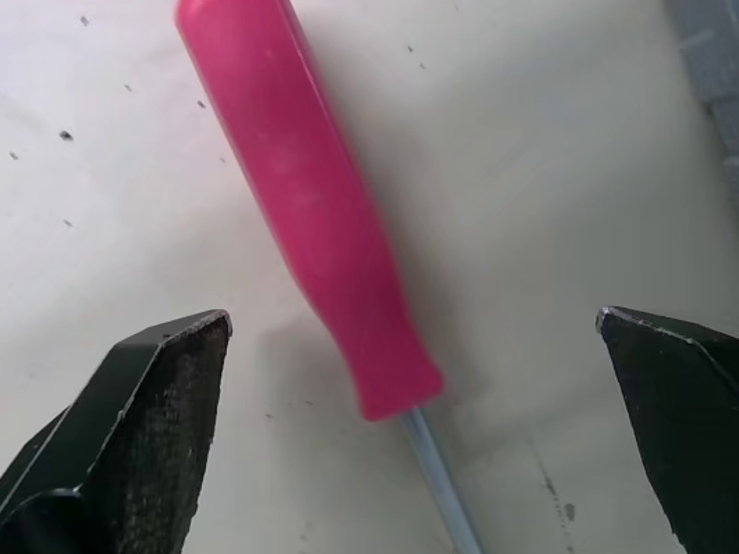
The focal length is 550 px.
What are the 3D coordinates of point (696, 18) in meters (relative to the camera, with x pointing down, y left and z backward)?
(-0.050, -0.063, -0.106)

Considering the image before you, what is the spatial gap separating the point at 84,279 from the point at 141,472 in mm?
65

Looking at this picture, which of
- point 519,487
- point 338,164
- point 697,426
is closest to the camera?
point 697,426

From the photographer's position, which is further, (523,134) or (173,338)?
(523,134)

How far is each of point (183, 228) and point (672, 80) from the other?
0.108m

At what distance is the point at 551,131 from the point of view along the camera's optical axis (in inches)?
4.52

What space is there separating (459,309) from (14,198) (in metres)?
0.096

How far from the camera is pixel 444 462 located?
119 mm

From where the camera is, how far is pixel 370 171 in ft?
0.375

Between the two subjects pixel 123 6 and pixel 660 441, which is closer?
pixel 660 441

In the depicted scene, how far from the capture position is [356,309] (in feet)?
0.335

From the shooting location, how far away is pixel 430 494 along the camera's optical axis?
119mm

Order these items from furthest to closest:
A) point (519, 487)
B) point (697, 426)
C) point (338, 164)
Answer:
point (519, 487) > point (338, 164) > point (697, 426)

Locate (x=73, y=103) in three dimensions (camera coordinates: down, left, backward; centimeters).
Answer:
(-3.5, 6.0, -10.9)

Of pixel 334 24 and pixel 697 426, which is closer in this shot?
pixel 697 426

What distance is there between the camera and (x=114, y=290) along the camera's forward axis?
4.50 inches

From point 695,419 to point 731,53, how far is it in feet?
0.227

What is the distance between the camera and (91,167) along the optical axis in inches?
4.39

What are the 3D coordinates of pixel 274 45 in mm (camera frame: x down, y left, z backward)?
(-40, 16, -95)

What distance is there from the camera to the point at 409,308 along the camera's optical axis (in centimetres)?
11.6

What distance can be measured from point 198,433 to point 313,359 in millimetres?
36

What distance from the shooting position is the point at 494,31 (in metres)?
0.113

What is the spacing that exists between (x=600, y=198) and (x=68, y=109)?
4.40 inches
